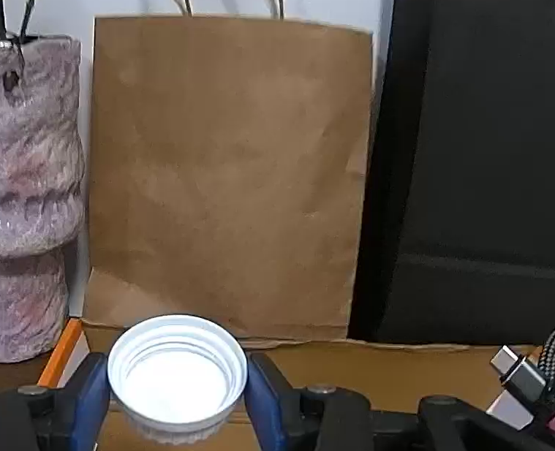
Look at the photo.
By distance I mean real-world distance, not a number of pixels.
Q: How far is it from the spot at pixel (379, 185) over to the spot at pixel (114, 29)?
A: 8.9in
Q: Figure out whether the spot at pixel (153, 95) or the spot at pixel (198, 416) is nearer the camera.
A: the spot at pixel (198, 416)
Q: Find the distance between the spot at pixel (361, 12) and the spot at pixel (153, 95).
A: 7.1in
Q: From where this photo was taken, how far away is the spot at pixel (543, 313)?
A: 14.8in
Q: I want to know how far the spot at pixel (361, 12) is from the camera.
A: 16.3in
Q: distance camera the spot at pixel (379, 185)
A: 15.8in
